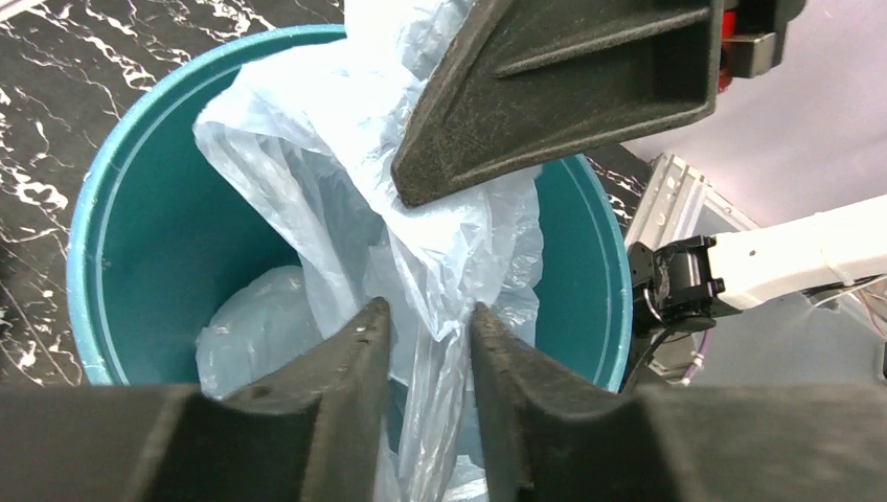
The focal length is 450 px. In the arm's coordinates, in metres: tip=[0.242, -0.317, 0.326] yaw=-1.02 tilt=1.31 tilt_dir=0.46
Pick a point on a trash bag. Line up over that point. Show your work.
Trash bag: pixel (300, 131)
Spot straight below the gripper: (428, 309)
Offset right in the image ≈ -0.047 m
Offset up in the image ≈ 0.029 m
Image right, in the arm's axes = (cos(yaw), sin(yaw)) = (cos(-1.02), sin(-1.02)) = (0.523, -0.852)
Image up, in the arm's axes = (-sin(yaw), cos(yaw)) = (0.852, 0.523)
Move = offset right × image right + offset up × image up = -0.047 × (0.523, -0.852) + 0.029 × (0.852, 0.523) = (0.000, 0.055) m
New position = tip + move = (0.242, -0.317) + (0.000, 0.055) = (0.242, -0.262) m
Distance to move = √(0.000² + 0.055²) = 0.055 m
Lined up already (within 0.02 m)? 0.055 ≥ 0.02, so no
